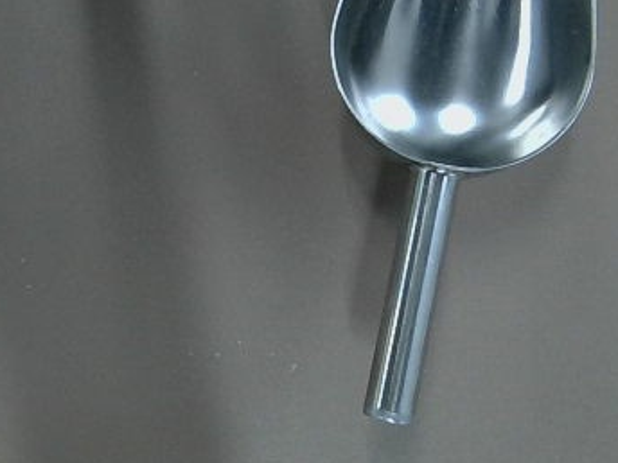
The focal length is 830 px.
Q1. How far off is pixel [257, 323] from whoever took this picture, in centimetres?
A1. about 35.5cm

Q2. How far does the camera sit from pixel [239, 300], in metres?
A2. about 0.355m

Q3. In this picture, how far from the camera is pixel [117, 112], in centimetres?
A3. about 35.2cm

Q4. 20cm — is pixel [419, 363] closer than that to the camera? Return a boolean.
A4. false

